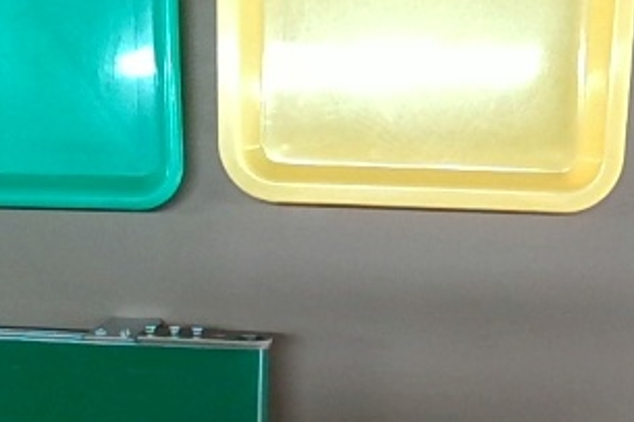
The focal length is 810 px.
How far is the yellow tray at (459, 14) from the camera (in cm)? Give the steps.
Physical size: about 26.3 cm
Edge pixels: (219, 14), (632, 14)
Size in pixels = 632 - 219 = 413 px
Depth = focal length * physical size / size in pixels = 810 * 26.3 / 413 = 51.6 cm
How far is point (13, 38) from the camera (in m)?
0.52
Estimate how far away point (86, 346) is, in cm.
49.7
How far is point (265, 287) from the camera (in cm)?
55.9
